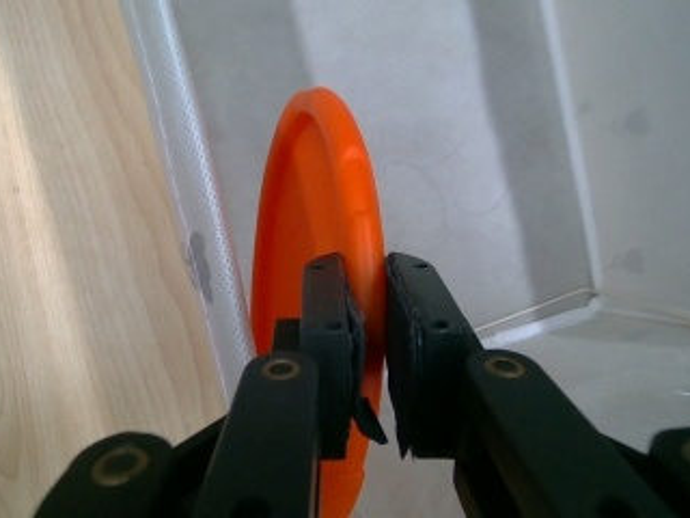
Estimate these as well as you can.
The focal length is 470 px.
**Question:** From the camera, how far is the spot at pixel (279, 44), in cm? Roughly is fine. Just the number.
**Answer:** 30

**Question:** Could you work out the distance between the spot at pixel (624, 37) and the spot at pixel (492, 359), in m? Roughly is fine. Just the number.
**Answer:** 0.31

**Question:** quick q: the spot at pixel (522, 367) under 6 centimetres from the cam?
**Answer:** no

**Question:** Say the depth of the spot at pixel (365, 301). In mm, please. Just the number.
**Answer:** 102

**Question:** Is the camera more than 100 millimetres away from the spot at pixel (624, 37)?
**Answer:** yes

